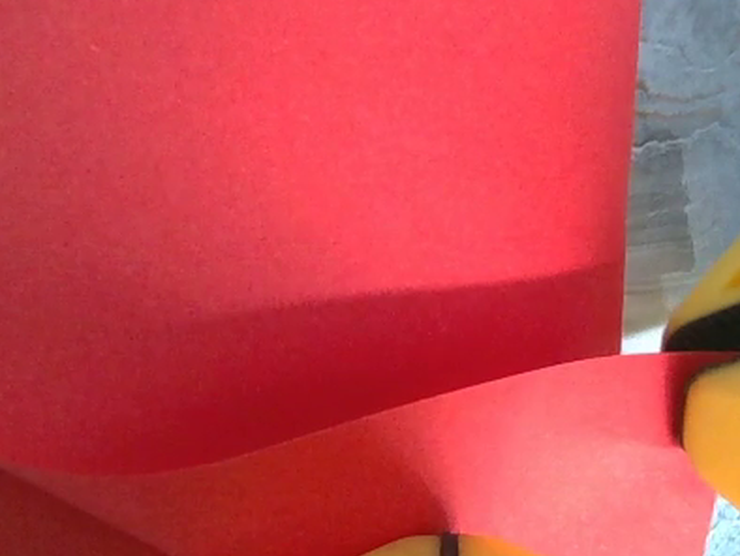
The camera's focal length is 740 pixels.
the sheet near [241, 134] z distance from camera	71 mm
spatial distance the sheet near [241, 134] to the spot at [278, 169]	5 mm
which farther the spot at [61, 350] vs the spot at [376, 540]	the spot at [376, 540]
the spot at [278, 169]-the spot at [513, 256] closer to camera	the spot at [278, 169]
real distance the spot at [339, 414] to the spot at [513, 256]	31 mm
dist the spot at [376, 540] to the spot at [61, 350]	43 mm
